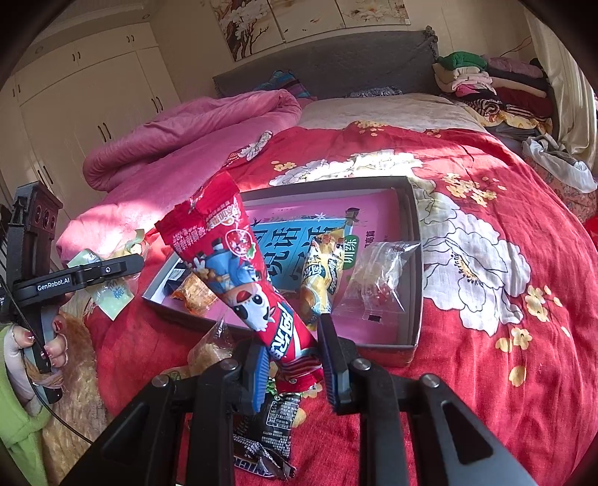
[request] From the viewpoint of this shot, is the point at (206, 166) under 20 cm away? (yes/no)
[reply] No
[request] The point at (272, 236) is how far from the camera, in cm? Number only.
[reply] 29.9
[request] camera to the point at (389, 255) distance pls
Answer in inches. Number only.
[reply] 6.4
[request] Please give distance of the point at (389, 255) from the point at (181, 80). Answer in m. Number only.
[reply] 3.185
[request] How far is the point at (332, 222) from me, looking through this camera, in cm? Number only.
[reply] 28.1
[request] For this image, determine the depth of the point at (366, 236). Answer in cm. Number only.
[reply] 24.4
